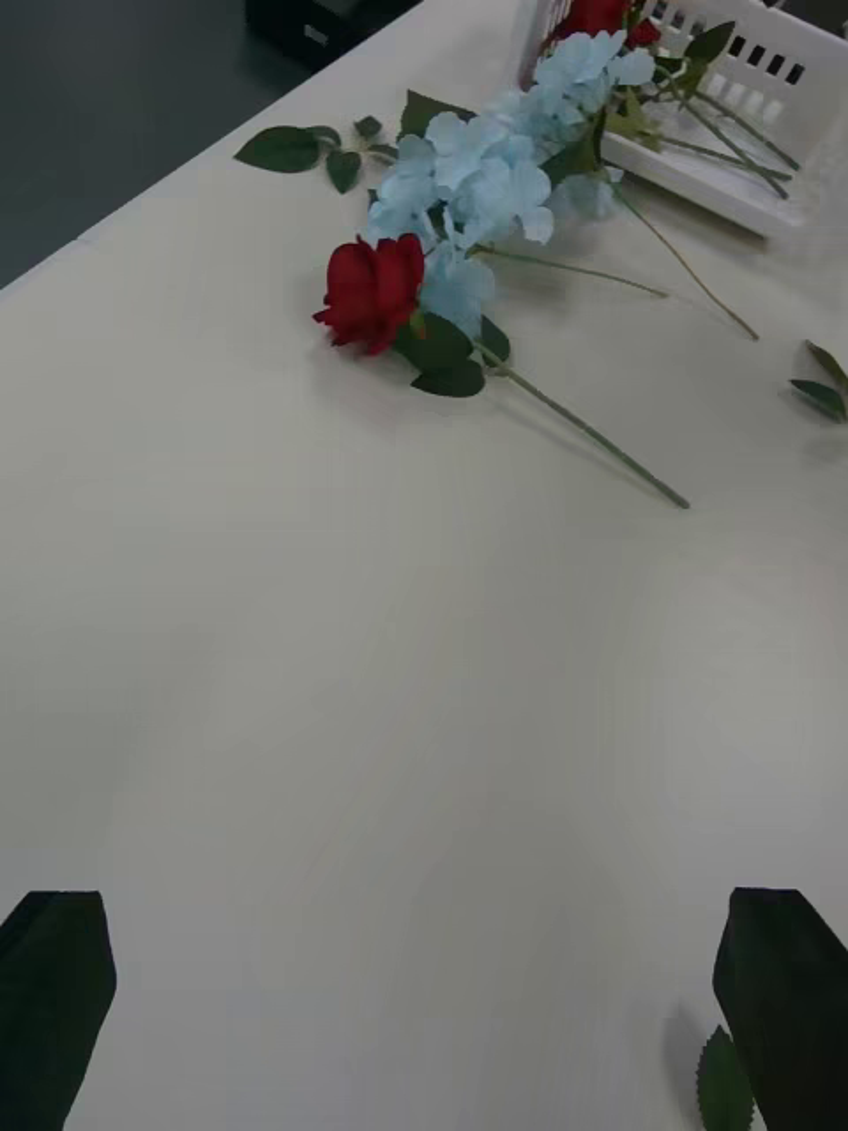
the lone red flower measured width	62 mm
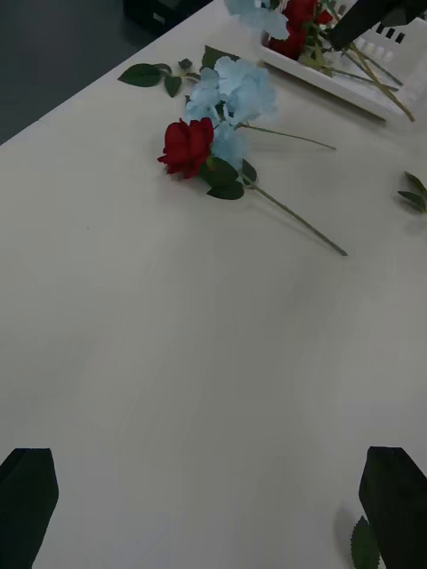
the red flower at (186,148) measured width	63 mm
